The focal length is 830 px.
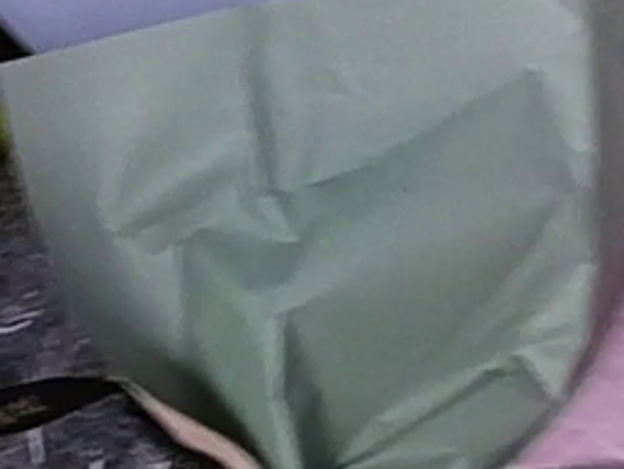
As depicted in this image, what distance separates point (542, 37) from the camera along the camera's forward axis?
0.34 m

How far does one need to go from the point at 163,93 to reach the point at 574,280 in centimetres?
20.4

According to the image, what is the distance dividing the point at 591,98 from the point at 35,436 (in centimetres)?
41.9

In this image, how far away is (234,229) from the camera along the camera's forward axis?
0.38 metres

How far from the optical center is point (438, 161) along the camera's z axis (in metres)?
0.35

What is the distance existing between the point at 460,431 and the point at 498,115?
0.14m

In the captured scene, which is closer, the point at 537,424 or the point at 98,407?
the point at 537,424

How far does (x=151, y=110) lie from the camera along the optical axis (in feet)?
1.26

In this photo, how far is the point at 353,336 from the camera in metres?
0.36

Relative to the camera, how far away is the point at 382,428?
35.1 centimetres

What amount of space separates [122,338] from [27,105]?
0.12 metres

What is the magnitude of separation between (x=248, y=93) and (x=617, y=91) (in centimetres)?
16.5

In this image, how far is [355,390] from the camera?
1.166ft

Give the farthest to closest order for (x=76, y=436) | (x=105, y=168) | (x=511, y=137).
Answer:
(x=76, y=436) → (x=105, y=168) → (x=511, y=137)

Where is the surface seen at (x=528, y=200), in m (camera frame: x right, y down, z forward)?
(0.090, -0.015, 0.341)

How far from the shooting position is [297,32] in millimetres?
368

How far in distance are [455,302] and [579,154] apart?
83 mm

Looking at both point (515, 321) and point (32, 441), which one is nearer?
point (515, 321)

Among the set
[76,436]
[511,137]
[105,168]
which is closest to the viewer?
[511,137]

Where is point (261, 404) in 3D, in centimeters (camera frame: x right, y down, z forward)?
(-2.3, 7.6, 36.9)

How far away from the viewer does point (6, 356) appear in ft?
2.01

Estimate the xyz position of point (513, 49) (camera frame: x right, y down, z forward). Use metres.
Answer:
(0.085, -0.080, 0.345)
